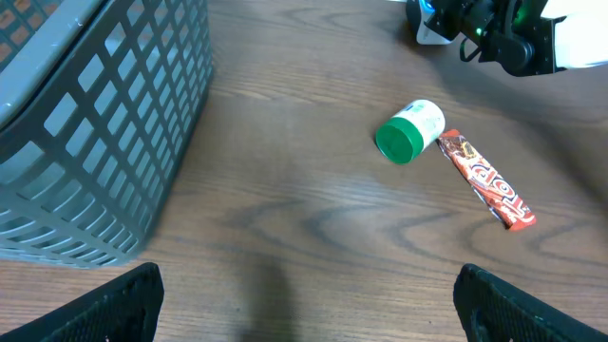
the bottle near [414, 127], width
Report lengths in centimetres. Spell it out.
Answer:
Six centimetres
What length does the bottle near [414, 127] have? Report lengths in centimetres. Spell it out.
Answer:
Ten centimetres
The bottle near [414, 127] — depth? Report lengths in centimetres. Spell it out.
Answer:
Forty-two centimetres
